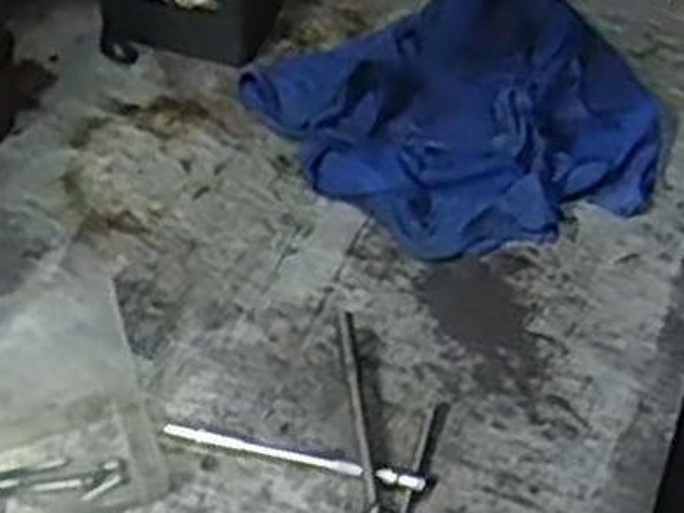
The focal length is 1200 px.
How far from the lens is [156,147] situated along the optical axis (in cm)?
88.0

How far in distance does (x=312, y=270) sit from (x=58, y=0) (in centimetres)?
30.6

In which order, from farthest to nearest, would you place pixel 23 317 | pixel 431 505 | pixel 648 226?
1. pixel 648 226
2. pixel 23 317
3. pixel 431 505

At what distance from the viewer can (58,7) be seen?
0.935 meters

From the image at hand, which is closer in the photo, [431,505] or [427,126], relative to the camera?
[431,505]

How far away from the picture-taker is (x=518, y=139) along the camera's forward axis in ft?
2.757

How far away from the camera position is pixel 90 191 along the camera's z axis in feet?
2.806

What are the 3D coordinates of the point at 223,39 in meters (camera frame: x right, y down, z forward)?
(-0.090, -0.165, 0.915)

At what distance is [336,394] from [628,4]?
477 mm

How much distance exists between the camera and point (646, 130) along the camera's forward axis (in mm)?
908

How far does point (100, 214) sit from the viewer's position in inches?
33.22

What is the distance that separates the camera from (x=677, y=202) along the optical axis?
0.882 m

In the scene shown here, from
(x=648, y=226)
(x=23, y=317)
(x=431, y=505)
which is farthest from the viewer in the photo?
(x=648, y=226)

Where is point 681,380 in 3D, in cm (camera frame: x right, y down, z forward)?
(22.1, 8.1, 77.7)

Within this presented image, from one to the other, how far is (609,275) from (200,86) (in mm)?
337

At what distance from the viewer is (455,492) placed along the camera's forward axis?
0.720 metres

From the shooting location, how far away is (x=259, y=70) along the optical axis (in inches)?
35.47

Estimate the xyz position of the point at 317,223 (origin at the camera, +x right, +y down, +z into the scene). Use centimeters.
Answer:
(-1.6, -2.4, 84.7)

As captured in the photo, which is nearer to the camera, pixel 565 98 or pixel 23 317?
pixel 23 317

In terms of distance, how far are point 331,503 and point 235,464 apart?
0.063 meters

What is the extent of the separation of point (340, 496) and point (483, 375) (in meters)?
0.128

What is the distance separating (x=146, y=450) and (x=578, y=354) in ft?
0.933
